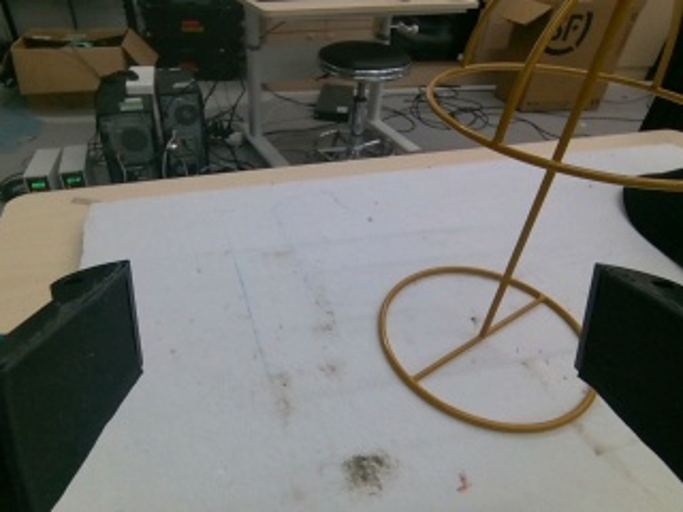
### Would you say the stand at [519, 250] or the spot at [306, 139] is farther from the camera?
The spot at [306, 139]

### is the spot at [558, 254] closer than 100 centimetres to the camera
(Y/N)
Y

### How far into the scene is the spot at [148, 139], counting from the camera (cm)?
Approx. 145.7 centimetres

